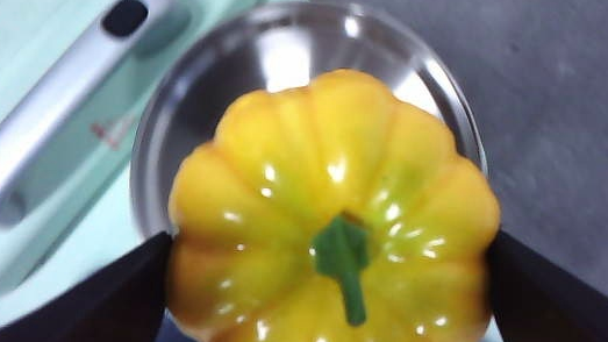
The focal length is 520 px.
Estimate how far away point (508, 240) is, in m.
0.11
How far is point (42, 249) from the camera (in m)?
0.29
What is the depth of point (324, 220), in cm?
9.9
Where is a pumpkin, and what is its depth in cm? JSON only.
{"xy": [334, 233], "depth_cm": 9.5}
